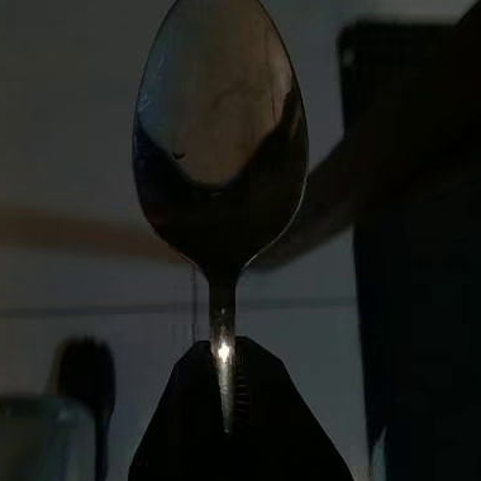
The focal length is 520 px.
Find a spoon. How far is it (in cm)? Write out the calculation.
Position in the image: (220, 139)
Endpoints: (147, 218), (291, 218)
Size in the image = 291 - 147 = 144 px
Physical size: about 3.1 cm
Depth = focal length * physical size / size in the image = 520 * 3.1 / 144 = 11.2 cm
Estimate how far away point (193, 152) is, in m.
0.108
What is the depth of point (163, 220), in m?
0.113
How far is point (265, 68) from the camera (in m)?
0.105
